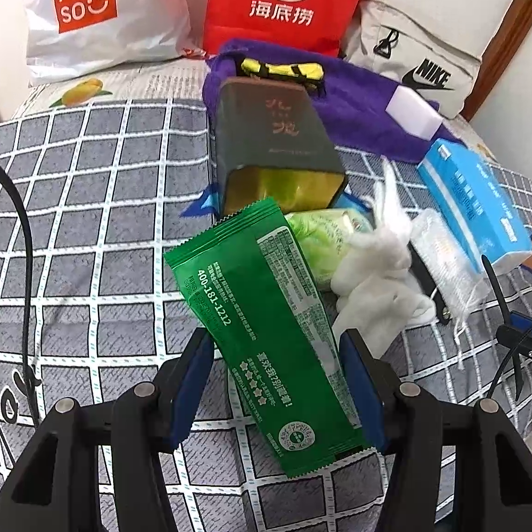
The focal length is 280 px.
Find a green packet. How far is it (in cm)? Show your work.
Position in the image: (243, 275)
Edge pixels: (227, 365), (326, 317)
Size in the image = sqrt((326 - 227)**2 + (365 - 317)**2) = 110 px
Real size ~ 4.4 cm
Distance = focal length * real size / size in the image = 280 * 4.4 / 110 = 11.2 cm
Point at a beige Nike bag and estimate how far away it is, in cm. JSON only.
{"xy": [387, 44], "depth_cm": 35.5}
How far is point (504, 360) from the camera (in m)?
0.172
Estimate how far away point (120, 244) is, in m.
0.173
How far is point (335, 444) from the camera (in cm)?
11.0
